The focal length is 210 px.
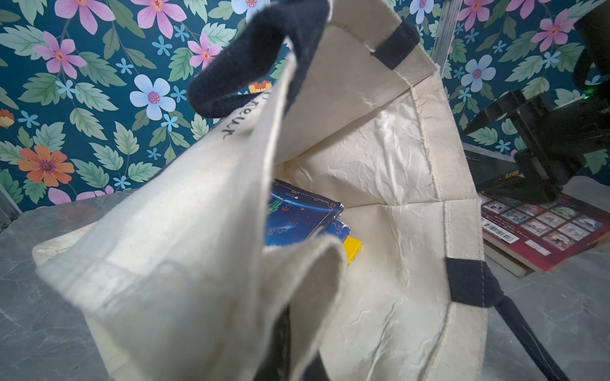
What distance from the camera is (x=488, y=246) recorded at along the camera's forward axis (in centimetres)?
29.5

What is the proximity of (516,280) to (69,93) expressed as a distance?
0.792 m

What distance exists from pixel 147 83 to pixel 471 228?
60.6 centimetres

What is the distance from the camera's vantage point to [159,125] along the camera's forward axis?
50.2 centimetres

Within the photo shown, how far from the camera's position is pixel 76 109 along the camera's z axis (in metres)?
0.433

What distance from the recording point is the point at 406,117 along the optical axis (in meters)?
0.237

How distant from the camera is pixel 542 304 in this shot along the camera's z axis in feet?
0.790

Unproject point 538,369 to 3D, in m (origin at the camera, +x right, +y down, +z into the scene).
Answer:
(0.219, 0.149, 0.191)

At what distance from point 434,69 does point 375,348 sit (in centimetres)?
25.0

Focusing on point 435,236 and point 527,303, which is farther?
point 527,303

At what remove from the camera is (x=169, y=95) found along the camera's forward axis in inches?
19.08

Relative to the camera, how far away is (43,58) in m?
0.384

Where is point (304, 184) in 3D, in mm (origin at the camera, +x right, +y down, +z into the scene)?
(16, -13, 353)

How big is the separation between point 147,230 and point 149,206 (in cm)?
1.0

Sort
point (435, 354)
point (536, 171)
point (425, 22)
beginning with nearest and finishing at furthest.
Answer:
point (435, 354)
point (536, 171)
point (425, 22)

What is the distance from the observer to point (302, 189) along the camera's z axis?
0.327 metres

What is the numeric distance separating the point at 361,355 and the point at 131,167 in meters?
0.591

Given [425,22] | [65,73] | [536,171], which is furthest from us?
[425,22]

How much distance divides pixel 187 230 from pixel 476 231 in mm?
245

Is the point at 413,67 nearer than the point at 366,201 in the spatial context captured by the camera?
Yes

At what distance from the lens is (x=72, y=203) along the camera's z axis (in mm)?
478

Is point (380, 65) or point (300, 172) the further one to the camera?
point (300, 172)

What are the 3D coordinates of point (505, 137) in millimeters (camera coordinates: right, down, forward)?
(578, -142, 582)
